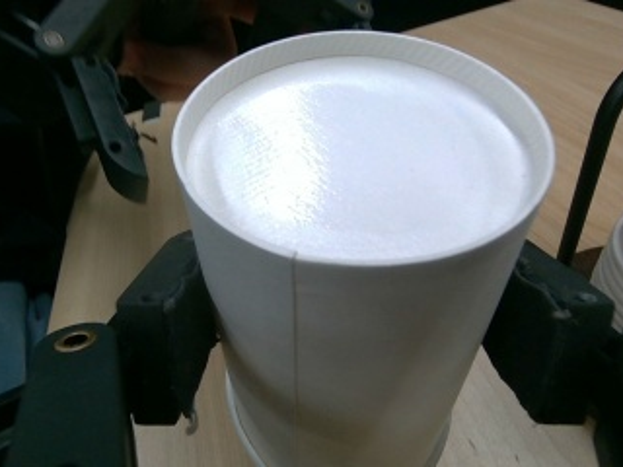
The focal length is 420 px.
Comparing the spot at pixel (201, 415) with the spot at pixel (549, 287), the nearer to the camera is the spot at pixel (549, 287).
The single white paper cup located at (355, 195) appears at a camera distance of 6.2 centimetres.
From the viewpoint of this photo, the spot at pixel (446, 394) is 7.9 centimetres away.
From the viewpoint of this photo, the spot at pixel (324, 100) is 7.5 centimetres away.
